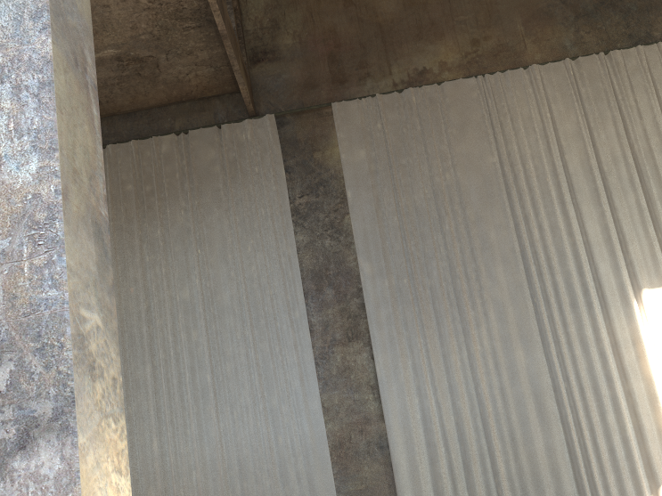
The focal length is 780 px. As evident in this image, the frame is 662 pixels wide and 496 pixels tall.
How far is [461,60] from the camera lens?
45.7ft

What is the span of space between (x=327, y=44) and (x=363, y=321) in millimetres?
5154

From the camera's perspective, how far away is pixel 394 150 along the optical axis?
1318 cm

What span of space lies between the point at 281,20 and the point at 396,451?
8002 millimetres

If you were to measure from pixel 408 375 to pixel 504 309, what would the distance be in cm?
180

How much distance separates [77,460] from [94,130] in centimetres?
192

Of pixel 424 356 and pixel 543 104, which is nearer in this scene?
pixel 424 356

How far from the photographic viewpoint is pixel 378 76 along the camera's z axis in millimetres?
13968

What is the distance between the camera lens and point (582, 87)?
13.3 m

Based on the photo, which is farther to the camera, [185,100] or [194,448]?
[185,100]

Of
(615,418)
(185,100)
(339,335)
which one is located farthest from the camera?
(185,100)

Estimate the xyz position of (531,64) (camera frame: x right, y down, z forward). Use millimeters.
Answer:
(3436, -3111, 13756)

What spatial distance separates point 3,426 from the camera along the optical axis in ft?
10.5

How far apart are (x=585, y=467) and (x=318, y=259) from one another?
5205 millimetres

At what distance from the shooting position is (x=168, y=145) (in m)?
13.6

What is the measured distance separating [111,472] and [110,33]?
10.1 metres

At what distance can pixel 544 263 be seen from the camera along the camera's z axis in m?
12.2

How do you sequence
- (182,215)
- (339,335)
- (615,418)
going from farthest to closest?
(182,215)
(339,335)
(615,418)

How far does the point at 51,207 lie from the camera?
358 cm

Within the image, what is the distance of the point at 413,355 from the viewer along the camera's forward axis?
11765 millimetres

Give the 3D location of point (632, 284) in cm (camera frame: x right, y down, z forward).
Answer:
(464, 56, 1193)

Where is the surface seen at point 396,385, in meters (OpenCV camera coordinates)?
(0.98, 2.06, 11.61)

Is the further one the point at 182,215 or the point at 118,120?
the point at 118,120
